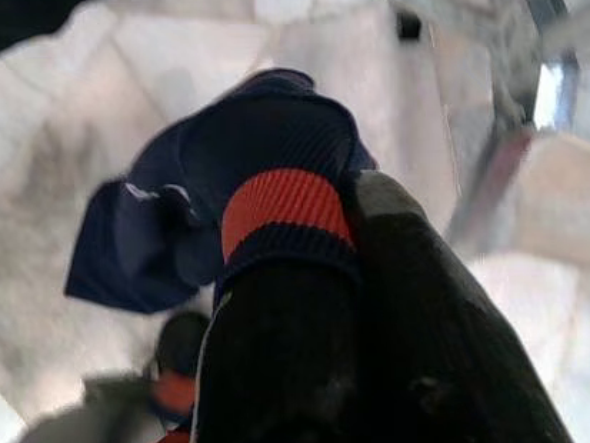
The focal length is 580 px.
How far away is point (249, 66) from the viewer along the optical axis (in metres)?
0.649

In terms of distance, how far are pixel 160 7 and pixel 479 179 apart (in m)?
0.421

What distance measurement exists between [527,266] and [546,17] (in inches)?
15.04

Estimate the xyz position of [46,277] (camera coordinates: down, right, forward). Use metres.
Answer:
(0.063, -0.277, 0.627)

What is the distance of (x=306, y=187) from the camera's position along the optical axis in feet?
0.233

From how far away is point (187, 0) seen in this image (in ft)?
2.121

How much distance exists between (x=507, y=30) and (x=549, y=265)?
14.20 inches

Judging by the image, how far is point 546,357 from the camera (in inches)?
26.50

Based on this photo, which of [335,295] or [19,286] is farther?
[19,286]

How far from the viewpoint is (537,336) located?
2.205ft

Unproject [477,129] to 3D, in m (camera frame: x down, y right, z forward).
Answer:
(-0.104, 0.202, 0.663)

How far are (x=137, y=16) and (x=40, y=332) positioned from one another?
1.229 ft

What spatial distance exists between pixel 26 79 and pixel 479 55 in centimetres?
51.8

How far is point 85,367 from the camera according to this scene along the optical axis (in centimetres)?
62.8

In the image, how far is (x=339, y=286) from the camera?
0.205 feet

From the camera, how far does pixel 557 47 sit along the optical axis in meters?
0.323

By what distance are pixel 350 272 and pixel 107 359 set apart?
0.622 m

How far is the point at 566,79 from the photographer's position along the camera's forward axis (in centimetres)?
31.4

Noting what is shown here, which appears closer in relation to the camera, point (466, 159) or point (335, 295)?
point (335, 295)

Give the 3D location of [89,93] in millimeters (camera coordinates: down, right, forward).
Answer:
(-146, -236, 636)

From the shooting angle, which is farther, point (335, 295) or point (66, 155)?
point (66, 155)
